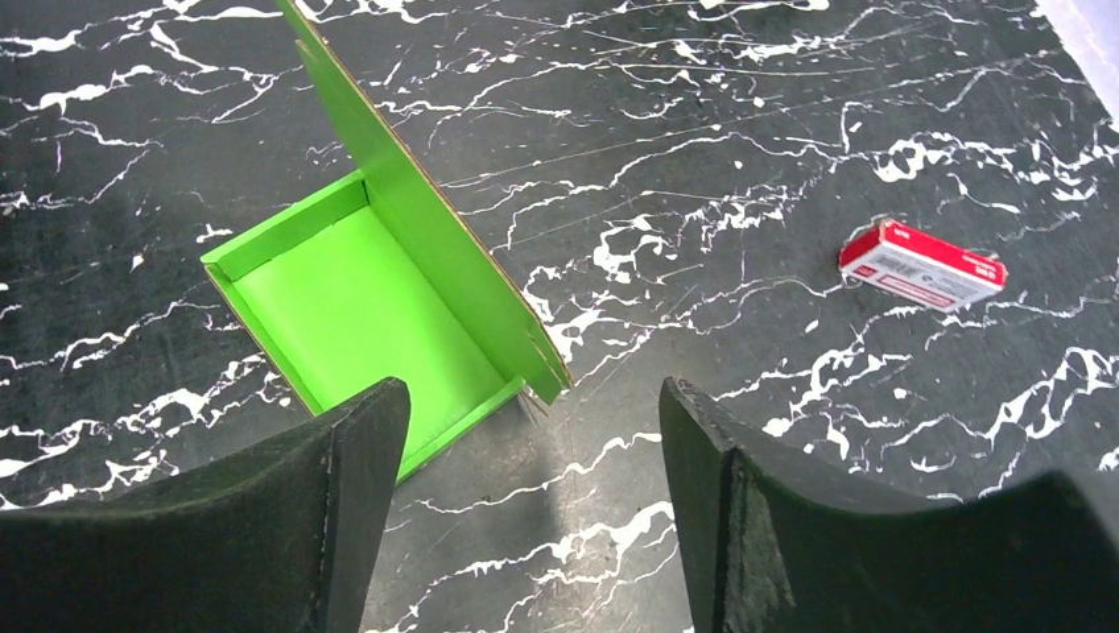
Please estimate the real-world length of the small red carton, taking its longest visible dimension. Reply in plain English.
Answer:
In the real world, the longest dimension of the small red carton is about 7.4 centimetres.
